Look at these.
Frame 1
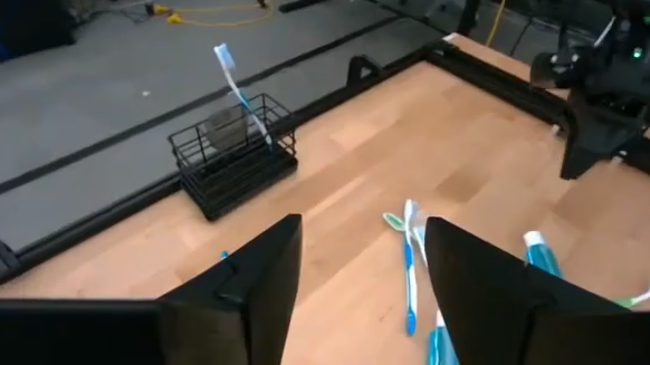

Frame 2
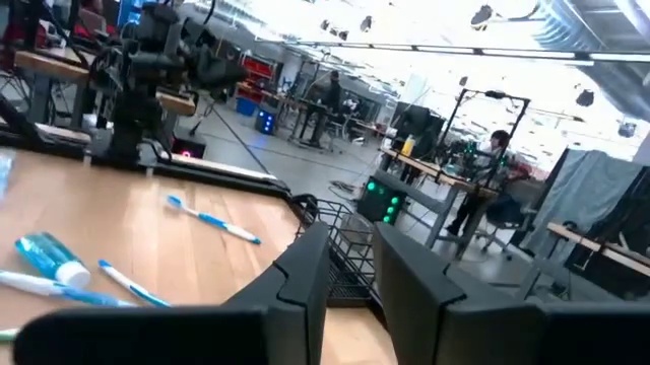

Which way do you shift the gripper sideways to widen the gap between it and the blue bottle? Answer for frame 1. Left.
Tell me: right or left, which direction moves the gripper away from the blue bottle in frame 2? Right.
